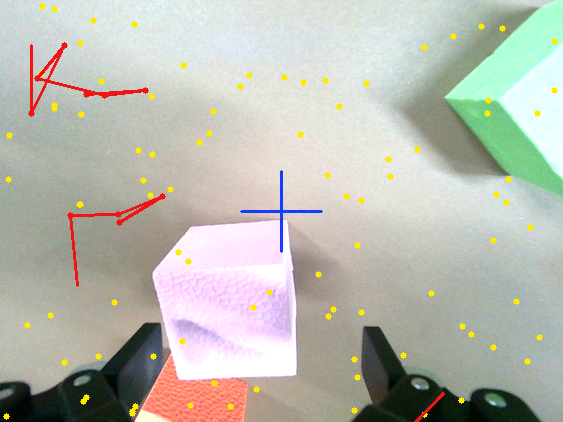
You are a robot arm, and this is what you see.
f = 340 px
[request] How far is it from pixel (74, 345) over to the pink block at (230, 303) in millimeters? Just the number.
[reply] 158
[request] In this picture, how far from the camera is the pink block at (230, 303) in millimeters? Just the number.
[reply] 151
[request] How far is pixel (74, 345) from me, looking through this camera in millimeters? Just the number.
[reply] 236
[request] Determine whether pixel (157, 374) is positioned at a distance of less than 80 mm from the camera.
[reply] no
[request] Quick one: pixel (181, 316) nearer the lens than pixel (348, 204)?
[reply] yes
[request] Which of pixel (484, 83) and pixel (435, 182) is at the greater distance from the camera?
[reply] pixel (435, 182)
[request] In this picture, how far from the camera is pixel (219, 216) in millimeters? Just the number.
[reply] 204
